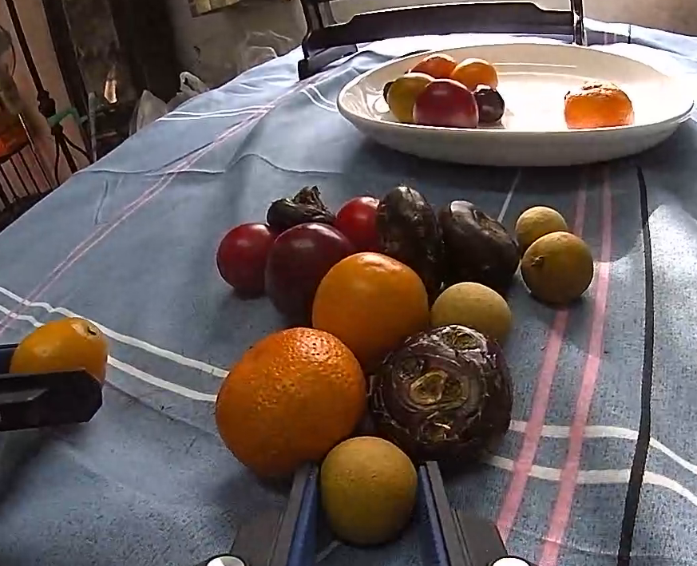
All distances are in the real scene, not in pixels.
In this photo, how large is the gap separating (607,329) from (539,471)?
0.068 meters

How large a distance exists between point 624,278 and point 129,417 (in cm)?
20.6

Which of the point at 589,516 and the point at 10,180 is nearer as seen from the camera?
the point at 589,516

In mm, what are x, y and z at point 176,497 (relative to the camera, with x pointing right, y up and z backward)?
(-53, -63, -131)

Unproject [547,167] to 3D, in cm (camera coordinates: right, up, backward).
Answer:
(11.5, 7.1, -26.9)

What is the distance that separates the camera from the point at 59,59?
166.7cm

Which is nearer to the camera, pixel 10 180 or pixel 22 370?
pixel 22 370

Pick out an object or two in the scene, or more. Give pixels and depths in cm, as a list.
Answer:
- small tan longan (367, 488): 10.7 cm
- orange tomato (371, 299): 15.0 cm
- mandarin (291, 401): 11.9 cm

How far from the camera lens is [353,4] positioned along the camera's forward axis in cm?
128.3

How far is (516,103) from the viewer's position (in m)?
0.351

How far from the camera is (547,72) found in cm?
39.0

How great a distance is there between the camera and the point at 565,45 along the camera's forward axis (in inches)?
15.46

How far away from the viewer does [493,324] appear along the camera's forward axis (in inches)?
5.98

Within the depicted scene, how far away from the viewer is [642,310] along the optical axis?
16.1 centimetres

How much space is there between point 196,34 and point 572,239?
1730mm

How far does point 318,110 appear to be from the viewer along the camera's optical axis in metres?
0.439

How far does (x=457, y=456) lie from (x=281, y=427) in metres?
0.046
